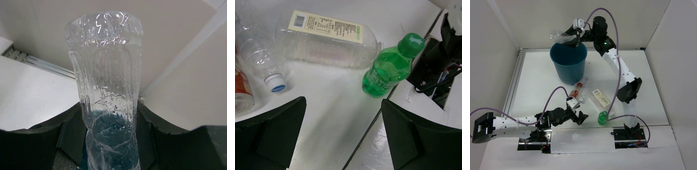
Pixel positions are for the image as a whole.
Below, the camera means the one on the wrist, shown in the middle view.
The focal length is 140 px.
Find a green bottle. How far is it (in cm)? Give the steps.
Location: (391, 67)
Edge pixels: (379, 54), (408, 76)
Span in pixels = sqrt((408 - 379)^2 + (76 - 54)^2) = 36 px
Actual span ≈ 6.1 cm
Distance from the camera = focal length * actual span / span in pixels = 140 * 6.1 / 36 = 23.7 cm
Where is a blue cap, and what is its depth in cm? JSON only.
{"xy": [278, 87], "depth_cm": 24.7}
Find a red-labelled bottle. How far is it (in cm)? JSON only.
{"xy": [242, 89], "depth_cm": 21.0}
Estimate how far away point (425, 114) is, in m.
0.32
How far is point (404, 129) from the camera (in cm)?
8.8
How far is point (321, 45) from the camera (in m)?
0.27
